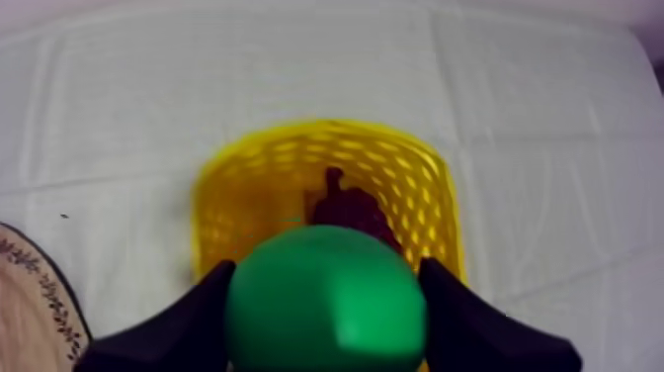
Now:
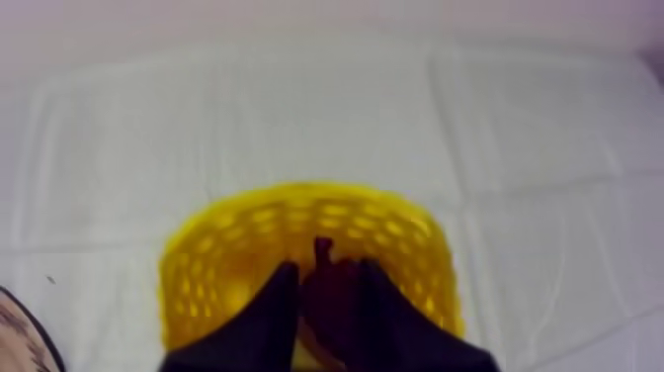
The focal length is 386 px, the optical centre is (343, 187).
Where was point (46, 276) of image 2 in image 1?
[60, 213]
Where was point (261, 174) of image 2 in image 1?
[273, 108]
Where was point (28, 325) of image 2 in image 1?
[39, 261]
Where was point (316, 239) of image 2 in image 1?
[328, 169]
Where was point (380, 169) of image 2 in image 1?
[385, 109]
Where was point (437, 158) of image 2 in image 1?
[437, 102]
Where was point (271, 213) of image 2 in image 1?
[292, 145]
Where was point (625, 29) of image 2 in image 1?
[622, 0]
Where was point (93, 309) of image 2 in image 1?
[106, 240]
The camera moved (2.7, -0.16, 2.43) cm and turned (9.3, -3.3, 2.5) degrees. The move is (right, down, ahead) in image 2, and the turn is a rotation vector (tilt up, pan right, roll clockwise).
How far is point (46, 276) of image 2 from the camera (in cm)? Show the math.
Match in image 1: (60, 213)
Lens distortion: too large to triangulate
Depth by eye ≈ 28.4 cm
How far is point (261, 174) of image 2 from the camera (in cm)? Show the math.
Match in image 1: (273, 108)
Lens distortion: small
Corrected for the turn = (273, 108) rotated by (-9.3, 3.3, -2.5) degrees = (295, 175)
Parallax in x = 295 − 261 = 34 px
Pixels from centre = 295 − 343 = -48 px
Depth = (focal length × move right − pixels from centre × move ahead) ÷ parallax = (386 × 2.7 − (-48) × 2.43) ÷ 34 = (1042.2 − (-116.64)) ÷ 34 = 1158.84 ÷ 34 = 34.1 cm
